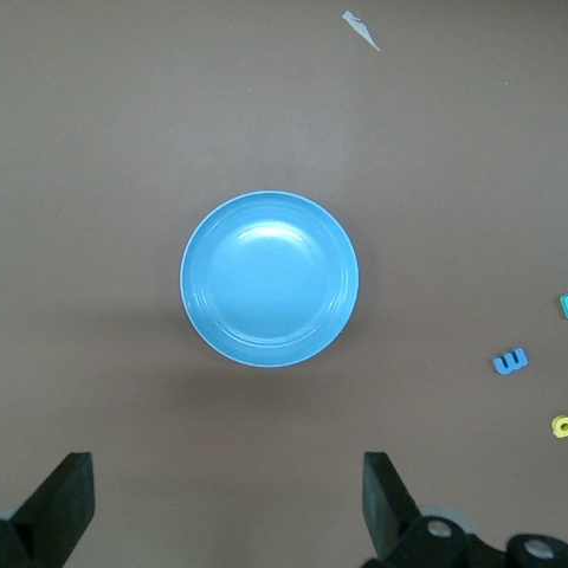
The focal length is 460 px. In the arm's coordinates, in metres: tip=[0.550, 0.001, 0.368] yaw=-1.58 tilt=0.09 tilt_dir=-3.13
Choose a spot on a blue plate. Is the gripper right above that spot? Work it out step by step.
Blue plate: pixel (270, 278)
Spot straight below the gripper: (248, 287)
Error right in the picture ≈ 0.025 m
Error up in the picture ≈ 0.010 m
Picture right, in the arm's axes = (cos(yaw), sin(yaw)) = (cos(-1.58), sin(-1.58)) = (-0.009, -1.000)
Picture up, in the arm's axes = (-sin(yaw), cos(yaw)) = (1.000, -0.009)
Move = error right · picture right + error up · picture up = 0.025 · (-0.009, -1.000) + 0.010 · (1.000, -0.009) = (0.010, -0.025) m
New position = tip + move = (0.550, 0.001) + (0.010, -0.025) = (0.560, -0.024) m
Distance to move = √(0.010² + (-0.025)²) = 0.027 m
Lined up (within 0.02 m)? 0.027 ≥ 0.02, so no
